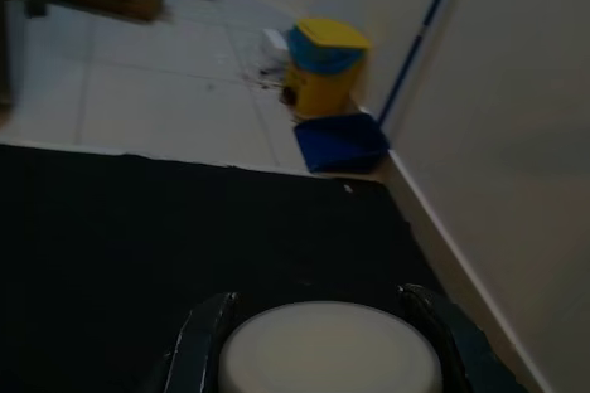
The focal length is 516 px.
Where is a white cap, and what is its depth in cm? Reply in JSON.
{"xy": [331, 390], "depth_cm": 7.0}
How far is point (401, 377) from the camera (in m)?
0.073
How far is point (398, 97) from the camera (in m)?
1.479
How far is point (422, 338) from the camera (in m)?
0.084
